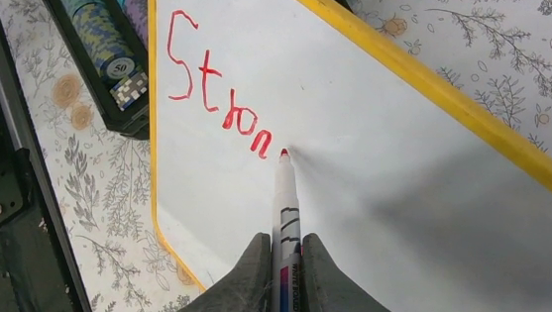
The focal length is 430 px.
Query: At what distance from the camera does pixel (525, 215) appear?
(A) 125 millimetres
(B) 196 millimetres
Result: A
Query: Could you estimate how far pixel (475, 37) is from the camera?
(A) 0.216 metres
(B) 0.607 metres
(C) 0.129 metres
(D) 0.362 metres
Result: D
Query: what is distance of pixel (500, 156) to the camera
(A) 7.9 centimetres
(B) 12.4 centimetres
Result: B
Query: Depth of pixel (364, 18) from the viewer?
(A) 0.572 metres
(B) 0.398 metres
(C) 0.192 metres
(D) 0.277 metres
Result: B
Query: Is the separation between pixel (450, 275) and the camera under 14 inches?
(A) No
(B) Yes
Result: B
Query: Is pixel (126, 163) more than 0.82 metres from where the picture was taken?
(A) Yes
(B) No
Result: B
